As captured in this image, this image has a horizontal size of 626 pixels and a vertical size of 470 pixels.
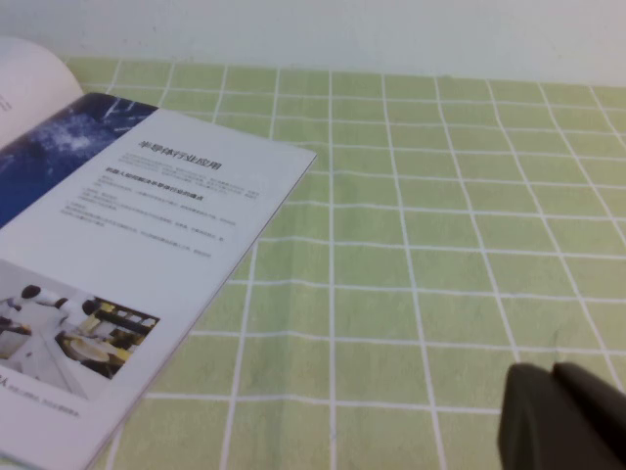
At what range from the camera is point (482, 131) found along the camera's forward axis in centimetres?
48.8

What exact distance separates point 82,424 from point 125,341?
4.9 centimetres

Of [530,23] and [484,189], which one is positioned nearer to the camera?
[484,189]

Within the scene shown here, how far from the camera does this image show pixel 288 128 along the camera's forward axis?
1.565 ft

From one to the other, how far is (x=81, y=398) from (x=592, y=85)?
522 millimetres

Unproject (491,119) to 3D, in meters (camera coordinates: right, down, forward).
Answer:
(0.156, -0.112, 0.503)

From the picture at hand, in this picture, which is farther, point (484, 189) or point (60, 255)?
point (484, 189)

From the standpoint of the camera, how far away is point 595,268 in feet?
1.196

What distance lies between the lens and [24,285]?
325 mm

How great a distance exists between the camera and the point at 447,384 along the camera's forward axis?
0.292 m

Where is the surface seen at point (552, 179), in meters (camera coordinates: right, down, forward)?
(0.180, -0.053, 0.438)

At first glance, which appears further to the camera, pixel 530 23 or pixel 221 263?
pixel 530 23

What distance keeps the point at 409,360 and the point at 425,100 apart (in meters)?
0.299

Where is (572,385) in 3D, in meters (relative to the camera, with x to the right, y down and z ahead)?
(0.043, 0.022, 0.096)

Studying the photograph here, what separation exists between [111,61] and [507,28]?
36.3cm

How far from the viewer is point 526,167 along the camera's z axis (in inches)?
17.69

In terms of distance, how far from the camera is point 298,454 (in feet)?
0.851

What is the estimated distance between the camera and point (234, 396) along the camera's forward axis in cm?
28.1

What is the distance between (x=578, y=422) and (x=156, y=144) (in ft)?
1.313

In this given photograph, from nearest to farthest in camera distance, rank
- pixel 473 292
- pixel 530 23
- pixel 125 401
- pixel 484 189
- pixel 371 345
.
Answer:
pixel 125 401
pixel 371 345
pixel 473 292
pixel 484 189
pixel 530 23

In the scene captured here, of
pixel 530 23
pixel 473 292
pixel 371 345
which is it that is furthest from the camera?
pixel 530 23

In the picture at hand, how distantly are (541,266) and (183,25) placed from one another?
0.381 meters

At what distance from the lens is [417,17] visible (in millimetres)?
526
